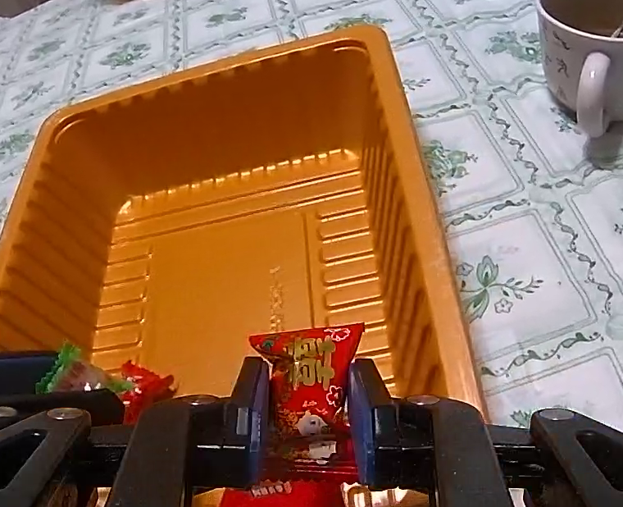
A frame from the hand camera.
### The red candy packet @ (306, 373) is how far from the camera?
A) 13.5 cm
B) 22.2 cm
A

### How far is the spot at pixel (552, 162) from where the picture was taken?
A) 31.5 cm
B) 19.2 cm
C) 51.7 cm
A

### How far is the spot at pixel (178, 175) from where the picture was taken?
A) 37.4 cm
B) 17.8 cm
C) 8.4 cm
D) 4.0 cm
A

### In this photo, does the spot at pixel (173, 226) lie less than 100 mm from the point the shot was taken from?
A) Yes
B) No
B

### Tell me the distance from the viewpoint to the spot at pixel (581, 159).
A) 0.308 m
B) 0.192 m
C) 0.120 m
A

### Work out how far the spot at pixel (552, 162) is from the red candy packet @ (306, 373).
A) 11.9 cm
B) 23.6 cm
B

